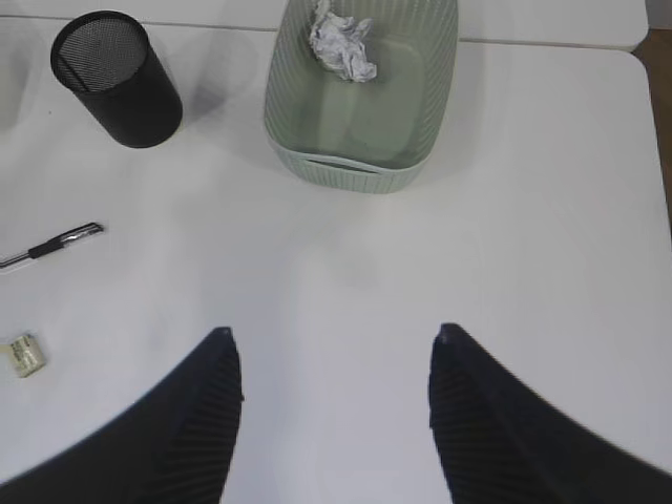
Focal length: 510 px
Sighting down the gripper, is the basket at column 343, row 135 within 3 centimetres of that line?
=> no
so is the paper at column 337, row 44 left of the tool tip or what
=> no
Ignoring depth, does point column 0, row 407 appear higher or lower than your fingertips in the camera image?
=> lower
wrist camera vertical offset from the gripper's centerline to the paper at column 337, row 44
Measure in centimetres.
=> 3.2 centimetres up
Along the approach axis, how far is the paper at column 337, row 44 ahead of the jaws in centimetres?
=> 42.2 centimetres
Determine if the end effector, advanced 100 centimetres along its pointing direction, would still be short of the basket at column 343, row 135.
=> no
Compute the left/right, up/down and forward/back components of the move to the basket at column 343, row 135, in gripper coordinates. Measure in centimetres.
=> 1.8 centimetres right, then 5.5 centimetres down, then 41.8 centimetres forward
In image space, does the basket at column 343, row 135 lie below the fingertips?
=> no
